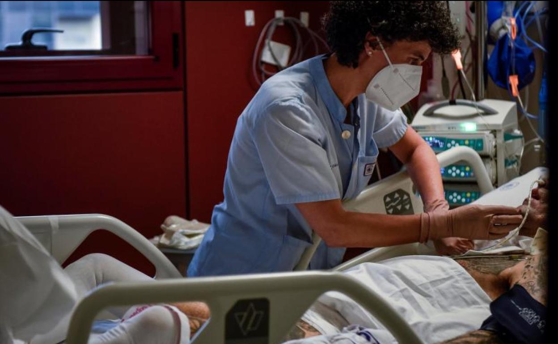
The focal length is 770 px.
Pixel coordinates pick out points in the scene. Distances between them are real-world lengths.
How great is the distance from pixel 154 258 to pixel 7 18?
227cm

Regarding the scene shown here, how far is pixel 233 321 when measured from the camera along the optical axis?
128cm

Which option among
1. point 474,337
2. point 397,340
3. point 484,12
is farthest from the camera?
point 484,12

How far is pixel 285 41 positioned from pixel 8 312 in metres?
2.77

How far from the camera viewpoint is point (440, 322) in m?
1.75

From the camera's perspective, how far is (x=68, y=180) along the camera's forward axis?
11.9ft

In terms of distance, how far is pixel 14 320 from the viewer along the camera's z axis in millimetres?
1434

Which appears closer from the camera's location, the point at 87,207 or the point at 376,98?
the point at 376,98

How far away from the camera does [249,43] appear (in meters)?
3.88

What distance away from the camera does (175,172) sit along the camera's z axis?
12.5ft

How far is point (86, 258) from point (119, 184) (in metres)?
1.87

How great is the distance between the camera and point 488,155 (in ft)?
9.65

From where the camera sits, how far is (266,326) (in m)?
1.30

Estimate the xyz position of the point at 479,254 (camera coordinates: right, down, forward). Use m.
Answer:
(0.57, 0.23, 2.16)

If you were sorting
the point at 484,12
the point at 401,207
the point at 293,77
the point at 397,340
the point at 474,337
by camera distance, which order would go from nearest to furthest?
the point at 397,340
the point at 474,337
the point at 293,77
the point at 401,207
the point at 484,12

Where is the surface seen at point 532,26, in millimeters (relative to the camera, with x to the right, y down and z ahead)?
(1229, -705, 3711)

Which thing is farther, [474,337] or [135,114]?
[135,114]

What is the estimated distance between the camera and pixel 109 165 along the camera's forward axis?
12.1ft

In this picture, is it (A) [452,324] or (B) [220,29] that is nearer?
(A) [452,324]

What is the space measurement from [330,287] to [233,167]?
32.7 inches

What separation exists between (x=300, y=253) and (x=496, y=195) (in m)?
0.75

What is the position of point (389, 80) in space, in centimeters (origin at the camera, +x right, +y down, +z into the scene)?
(30, -25, 206)

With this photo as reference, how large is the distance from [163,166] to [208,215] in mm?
346
